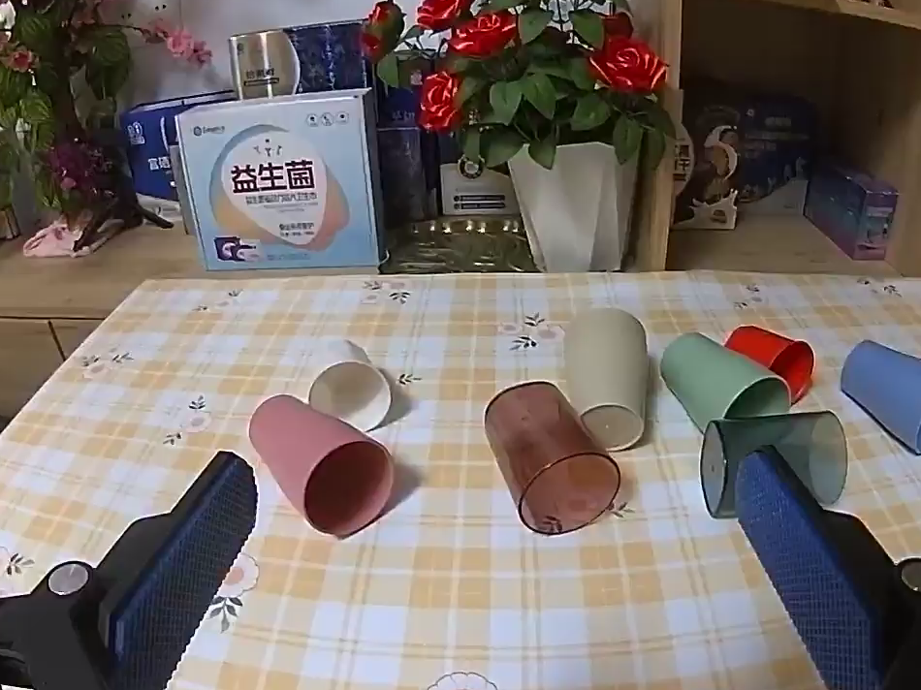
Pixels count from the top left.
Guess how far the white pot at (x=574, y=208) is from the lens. Its depth is about 69.5cm.
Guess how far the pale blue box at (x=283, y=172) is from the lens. Its depth is about 75.5cm.
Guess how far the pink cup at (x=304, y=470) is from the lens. Its depth is about 33.8cm.
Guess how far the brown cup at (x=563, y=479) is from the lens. Its depth is about 34.9cm.
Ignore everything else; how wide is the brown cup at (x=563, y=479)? roughly 6.1cm
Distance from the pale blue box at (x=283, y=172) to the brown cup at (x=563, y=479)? 58.2cm or so.
